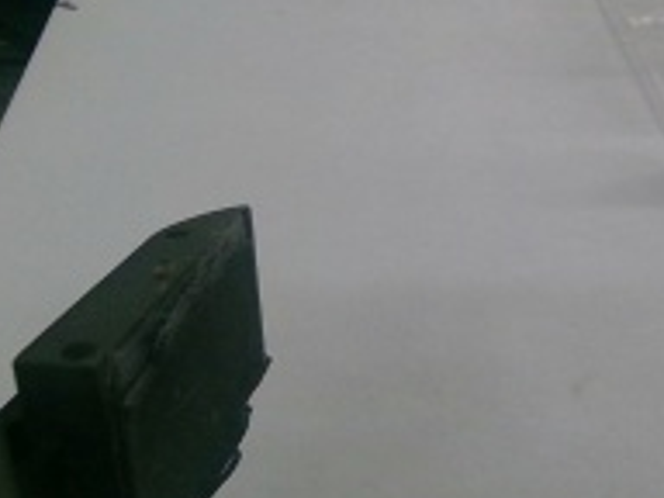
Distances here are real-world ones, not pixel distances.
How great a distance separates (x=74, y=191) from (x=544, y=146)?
0.449ft

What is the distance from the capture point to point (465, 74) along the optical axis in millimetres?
254

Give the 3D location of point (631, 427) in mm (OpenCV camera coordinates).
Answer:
(67, 40, 160)

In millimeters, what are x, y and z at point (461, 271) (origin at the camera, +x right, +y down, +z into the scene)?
(34, 6, 194)

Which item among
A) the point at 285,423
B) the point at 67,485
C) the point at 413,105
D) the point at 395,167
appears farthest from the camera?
the point at 413,105

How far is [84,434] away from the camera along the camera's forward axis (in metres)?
0.07

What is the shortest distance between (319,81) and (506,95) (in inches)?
2.46

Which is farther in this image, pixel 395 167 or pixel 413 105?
pixel 413 105

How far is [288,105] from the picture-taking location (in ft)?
0.81

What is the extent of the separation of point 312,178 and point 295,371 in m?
0.07

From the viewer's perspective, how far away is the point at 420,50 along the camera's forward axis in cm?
26.5

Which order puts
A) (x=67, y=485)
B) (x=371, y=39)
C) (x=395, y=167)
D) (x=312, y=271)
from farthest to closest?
(x=371, y=39) > (x=395, y=167) > (x=312, y=271) > (x=67, y=485)

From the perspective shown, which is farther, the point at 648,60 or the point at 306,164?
the point at 648,60

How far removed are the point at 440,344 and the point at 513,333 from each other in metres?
0.02

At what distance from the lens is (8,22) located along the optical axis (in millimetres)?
1209

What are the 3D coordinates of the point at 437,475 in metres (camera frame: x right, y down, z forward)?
(0.022, 0.048, 0.157)

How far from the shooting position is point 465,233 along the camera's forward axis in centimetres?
20.4

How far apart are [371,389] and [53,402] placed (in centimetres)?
11.0

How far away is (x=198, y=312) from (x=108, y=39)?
0.22 meters

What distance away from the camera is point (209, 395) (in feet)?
0.28

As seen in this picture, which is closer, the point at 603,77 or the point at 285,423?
the point at 285,423

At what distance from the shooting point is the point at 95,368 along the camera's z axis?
0.07 metres

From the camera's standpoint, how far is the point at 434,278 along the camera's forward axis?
19.4cm
